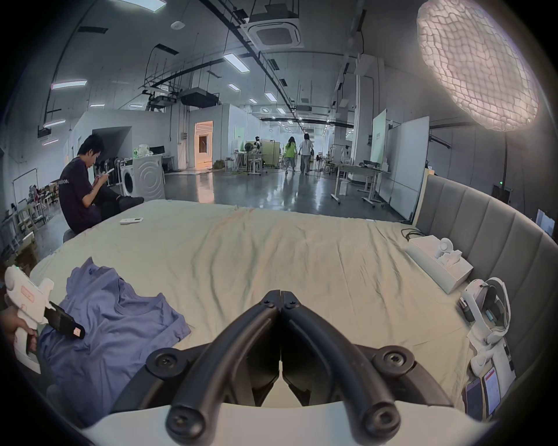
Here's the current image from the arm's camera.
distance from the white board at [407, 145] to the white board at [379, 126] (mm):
1280
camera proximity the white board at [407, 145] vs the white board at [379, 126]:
white board at [407, 145]
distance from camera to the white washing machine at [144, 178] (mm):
1952
